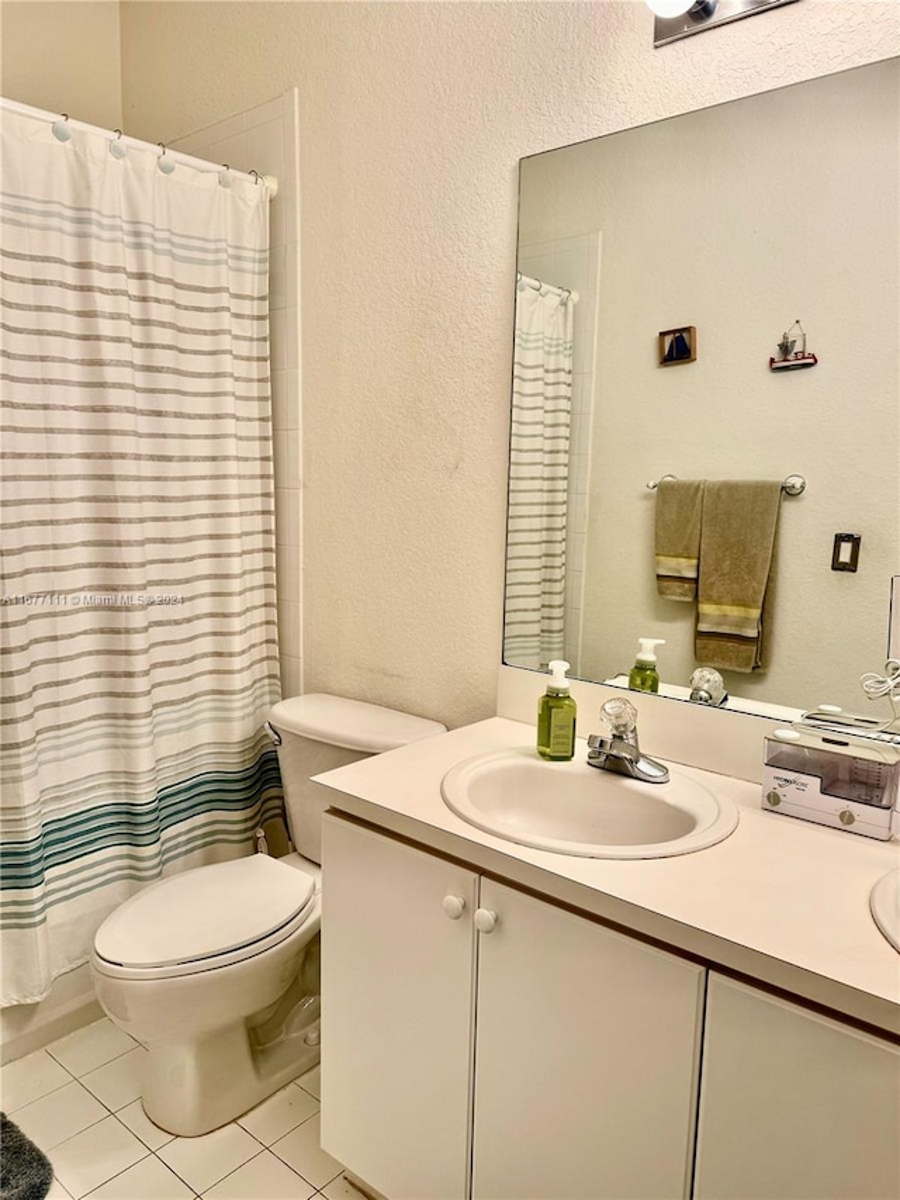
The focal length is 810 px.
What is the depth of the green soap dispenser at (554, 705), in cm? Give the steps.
Edges: (559, 660), (554, 761)
True size ≈ 17.0 cm
Apparent size = √((559 − 554)² + (761 − 660)²) = 101 px
Depth = focal length × true size ÷ apparent size = 810 × 17.0 ÷ 101 = 136.3 cm
